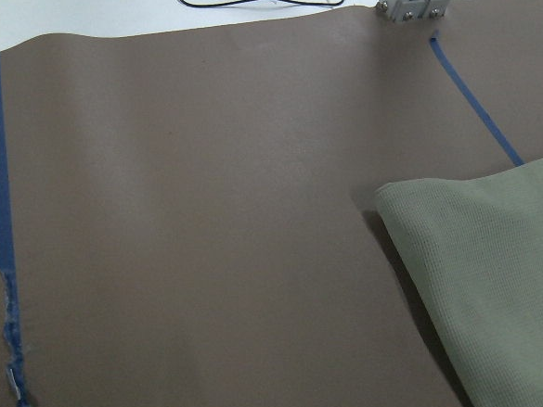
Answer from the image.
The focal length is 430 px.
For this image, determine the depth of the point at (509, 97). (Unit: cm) Around 41.3 cm.
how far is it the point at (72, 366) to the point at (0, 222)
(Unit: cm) I'd say 11.1 cm.
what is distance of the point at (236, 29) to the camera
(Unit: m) I'd say 0.410 m.
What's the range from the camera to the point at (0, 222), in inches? 11.1 in or so.
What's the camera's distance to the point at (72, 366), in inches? Roughly 9.6 in.
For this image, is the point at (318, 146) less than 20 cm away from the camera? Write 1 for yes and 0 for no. 0
